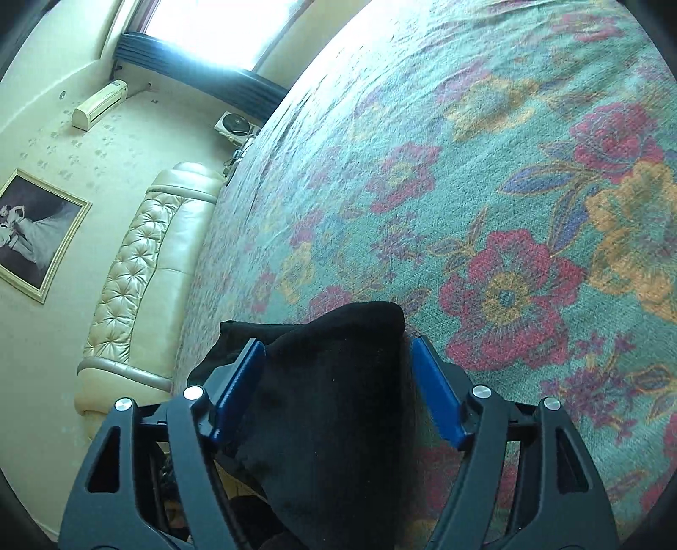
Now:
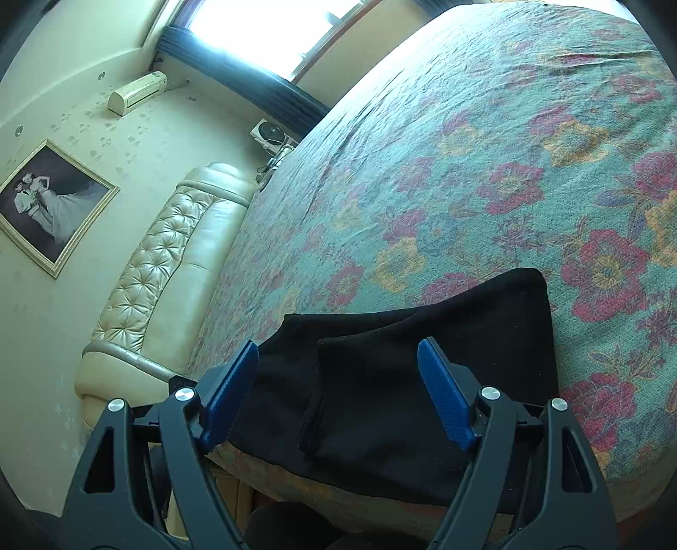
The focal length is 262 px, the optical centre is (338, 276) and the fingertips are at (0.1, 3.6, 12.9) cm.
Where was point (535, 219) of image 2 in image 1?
[419, 218]
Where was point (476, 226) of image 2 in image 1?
[359, 230]
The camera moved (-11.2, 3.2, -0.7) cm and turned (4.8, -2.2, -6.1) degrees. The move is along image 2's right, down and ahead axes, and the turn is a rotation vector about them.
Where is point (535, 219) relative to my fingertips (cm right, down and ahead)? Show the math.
In image 1: (419, 218)
Lens distortion: too large to triangulate
Depth by eye: about 18.3 cm
Right of the camera: about 18.0 cm
Down from the camera: about -5.1 cm
Offset = (right, down, depth) - fingertips = (18.0, -5.1, 18.3) - (0.1, 3.6, 12.9) = (17.9, -8.7, 5.4) cm
Between the fingers? no
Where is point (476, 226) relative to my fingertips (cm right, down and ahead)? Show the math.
In image 1: (359, 230)
Lens distortion: too large to triangulate
Depth by eye: about 24.0 cm
Right of the camera: about 14.3 cm
Down from the camera: about -5.1 cm
Offset = (right, down, depth) - fingertips = (14.3, -5.1, 24.0) - (0.1, 3.6, 12.9) = (14.2, -8.7, 11.1) cm
Between the fingers? no
